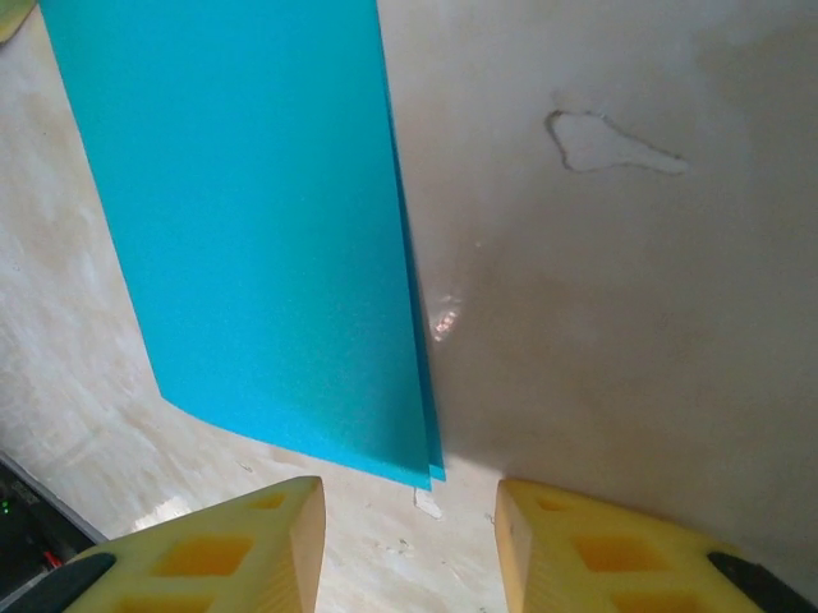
What is the lateral distance, with direction, from the gripper tips to the teal paper sheet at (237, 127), in cm? Answer: 3.3 cm to the left.
Checking: how far is the teal paper sheet from my camera right now, in cm? Answer: 9.4 cm.
